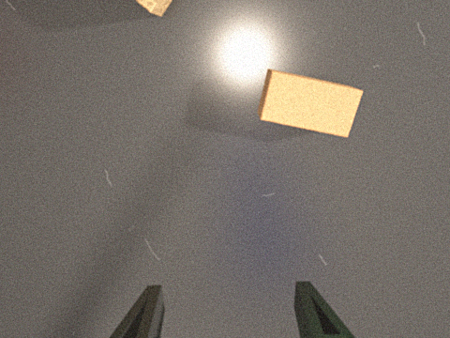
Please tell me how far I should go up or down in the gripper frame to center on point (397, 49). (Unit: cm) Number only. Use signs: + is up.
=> +4.8
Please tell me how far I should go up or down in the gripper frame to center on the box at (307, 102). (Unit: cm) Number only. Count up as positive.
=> +1.3
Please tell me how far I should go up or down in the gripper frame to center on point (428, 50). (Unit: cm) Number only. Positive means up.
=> +4.7
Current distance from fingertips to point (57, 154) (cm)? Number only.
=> 25.5
